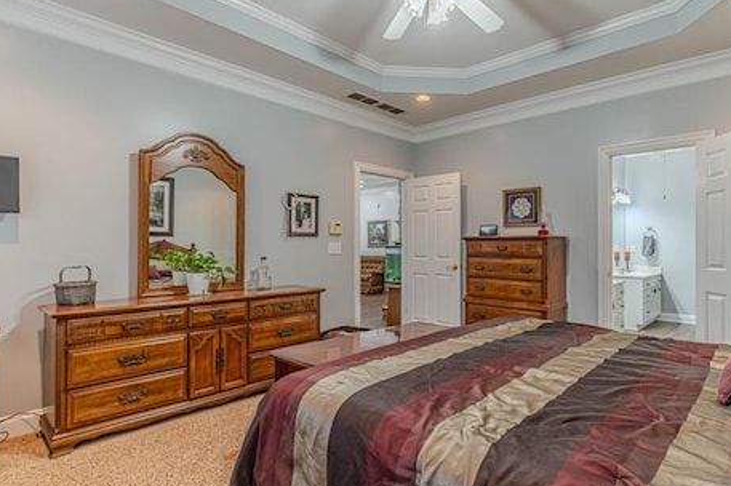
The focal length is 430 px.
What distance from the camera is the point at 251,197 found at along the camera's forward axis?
409cm

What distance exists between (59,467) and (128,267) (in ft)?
4.46

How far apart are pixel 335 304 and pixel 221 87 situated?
233 cm

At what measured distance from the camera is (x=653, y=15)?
2926 mm

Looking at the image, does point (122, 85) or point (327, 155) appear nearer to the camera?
point (122, 85)

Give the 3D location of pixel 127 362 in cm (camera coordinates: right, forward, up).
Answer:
(-145, 291, -74)

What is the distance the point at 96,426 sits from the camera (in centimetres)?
280

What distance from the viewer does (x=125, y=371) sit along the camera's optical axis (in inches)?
114

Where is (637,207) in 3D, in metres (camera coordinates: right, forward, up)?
(4.56, 6.74, 0.60)

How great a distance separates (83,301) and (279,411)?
6.68 feet

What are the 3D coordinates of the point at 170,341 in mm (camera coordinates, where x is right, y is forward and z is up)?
(-1272, 3083, -660)

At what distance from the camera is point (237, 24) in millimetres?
3253

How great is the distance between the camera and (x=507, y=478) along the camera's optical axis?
3.16ft

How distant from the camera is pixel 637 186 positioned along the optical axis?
6.68 m

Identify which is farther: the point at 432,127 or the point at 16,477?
the point at 432,127

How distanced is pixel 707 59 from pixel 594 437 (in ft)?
11.8

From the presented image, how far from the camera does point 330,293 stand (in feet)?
15.4

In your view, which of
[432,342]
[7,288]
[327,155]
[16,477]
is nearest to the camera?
[432,342]

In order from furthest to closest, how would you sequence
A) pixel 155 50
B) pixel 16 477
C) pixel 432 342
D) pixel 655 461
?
pixel 155 50
pixel 16 477
pixel 432 342
pixel 655 461

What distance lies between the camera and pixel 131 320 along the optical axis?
293 cm

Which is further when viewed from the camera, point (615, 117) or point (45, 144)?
point (615, 117)

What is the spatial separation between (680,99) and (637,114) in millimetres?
338

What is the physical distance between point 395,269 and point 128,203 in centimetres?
494
